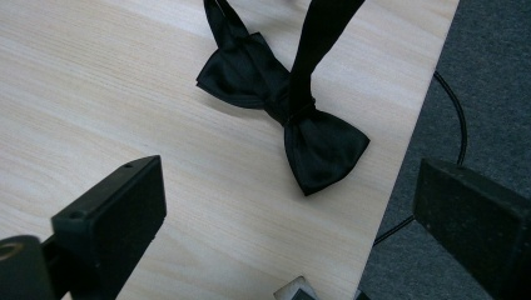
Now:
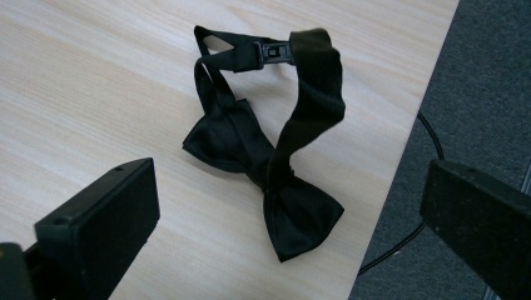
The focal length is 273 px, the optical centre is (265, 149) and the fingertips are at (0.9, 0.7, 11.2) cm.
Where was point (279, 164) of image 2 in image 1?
[298, 90]
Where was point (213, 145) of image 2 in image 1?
[228, 81]
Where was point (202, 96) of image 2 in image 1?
[213, 27]
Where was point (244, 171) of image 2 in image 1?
[263, 106]
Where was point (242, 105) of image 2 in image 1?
[255, 39]
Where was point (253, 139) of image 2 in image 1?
[270, 69]
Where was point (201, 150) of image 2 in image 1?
[216, 85]
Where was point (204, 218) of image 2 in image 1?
[224, 158]
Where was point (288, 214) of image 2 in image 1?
[310, 146]
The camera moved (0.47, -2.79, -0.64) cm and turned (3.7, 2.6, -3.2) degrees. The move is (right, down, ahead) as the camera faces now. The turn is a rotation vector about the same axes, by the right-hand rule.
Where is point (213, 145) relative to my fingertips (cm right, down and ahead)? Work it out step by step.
Match in image 1: (228, 81)
Lens distortion: small
Corrected for the turn = (228, 81) rotated by (-3.7, -2.6, 3.2) degrees = (219, 97)
Parallax in y = 97 - 145 = -48 px
Pixels from centre = 97 - 149 = -52 px
Depth = (focal length * move down - pixels from centre * move ahead) / parallax = (273 * (-2.79) - (-52) * (-0.64)) / (-48) = (-761.67 - 33.28) / (-48) = -794.95 / (-48) = 16.6 cm
Right of the camera = (x - centre x) * depth / focal length = (213 - 265) * 16.6 / 273 = -3.2 cm
Down from the camera = (y - centre y) * depth / focal length = (145 - 149) * 16.6 / 273 = -0.2 cm
From the fingertips = (right, down, depth) - fingertips = (-3.2, -0.2, 16.6) - (0.9, 0.7, 11.2) = (-4.1, -0.9, 5.4) cm
Between the fingers? no
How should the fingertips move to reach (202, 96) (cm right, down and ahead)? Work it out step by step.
Match in image 1: (213, 27)
Lens distortion: small
Corrected for the turn = (213, 27) rotated by (-3.7, -2.6, 3.2) degrees = (208, 44)
Parallax in y = 44 - 96 = -52 px
Pixels from centre = 44 - 149 = -105 px
Depth = (focal length * move down - pixels from centre * move ahead) / parallax = (273 * (-2.79) - (-105) * (-0.64)) / (-52) = (-761.67 - 67.2) / (-52) = -828.87 / (-52) = 15.9 cm
Right of the camera = (x - centre x) * depth / focal length = (202 - 265) * 15.9 / 273 = -3.7 cm
Down from the camera = (y - centre y) * depth / focal length = (96 - 149) * 15.9 / 273 = -3.1 cm
From the fingertips = (right, down, depth) - fingertips = (-3.7, -3.1, 15.9) - (0.9, 0.7, 11.2) = (-4.6, -3.8, 4.7) cm
Between the fingers? no
